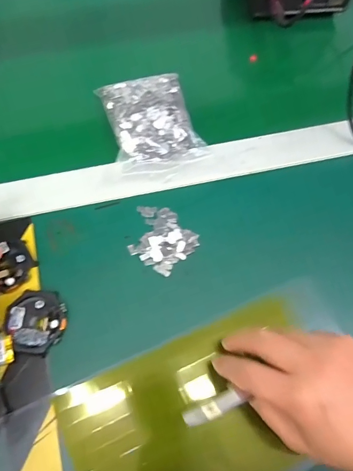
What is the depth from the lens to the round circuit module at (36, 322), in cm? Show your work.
Opposite edges: (36, 291), (36, 355)
Physical size across the line of sight ≈ 5.4 cm
Apparent size = 355 - 291 = 64 px
Focal length ≈ 400 px
Depth = focal length × physical size / apparent size = 400 × 5.4 / 64 = 33.8 cm
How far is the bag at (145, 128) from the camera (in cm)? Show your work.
Opposite edges: (138, 78), (167, 168)
Physical size across the line of sight ≈ 9.6 cm
Apparent size = √((167 - 138)² + (168 - 78)²) = 95 px
Depth = focal length × physical size / apparent size = 400 × 9.6 / 95 = 40.4 cm
